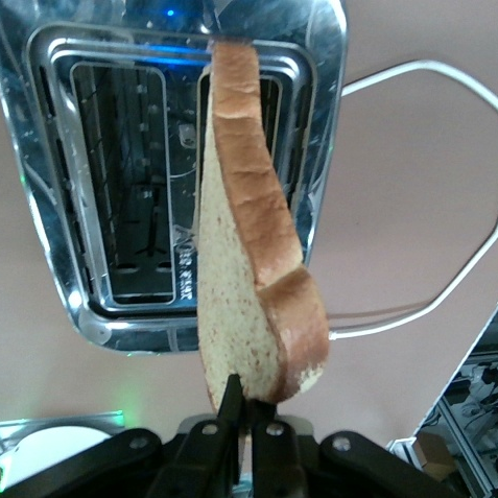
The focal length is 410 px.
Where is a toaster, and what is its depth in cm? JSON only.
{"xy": [103, 80], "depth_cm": 17.7}
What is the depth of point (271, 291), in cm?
11.6
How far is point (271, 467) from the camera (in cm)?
9.4
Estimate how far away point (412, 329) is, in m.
0.62
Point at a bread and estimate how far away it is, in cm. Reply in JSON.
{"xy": [263, 331], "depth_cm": 11.8}
